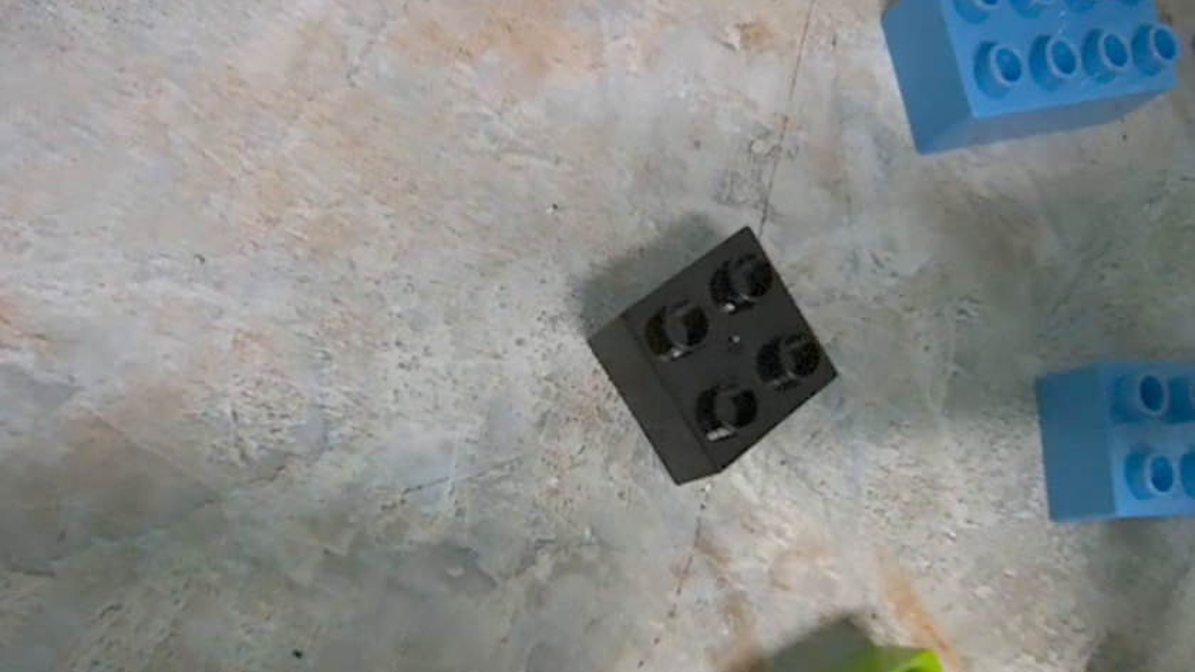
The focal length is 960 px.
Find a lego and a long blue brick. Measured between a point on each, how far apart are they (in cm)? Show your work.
Lego: pixel (1024, 49), depth: about 21.1 cm
Long blue brick: pixel (1158, 434), depth: about 21.0 cm
Difference across the image: about 8.5 cm
Depth difference = 21.1 - 21.0 = 0.1 cm
Distance = sqrt(difference across the image^2 + depth difference^2) = sqrt(8.5^2 + 0.1^2) = 8.5 cm
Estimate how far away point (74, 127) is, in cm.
15.7
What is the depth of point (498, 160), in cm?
18.2
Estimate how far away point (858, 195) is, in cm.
21.2
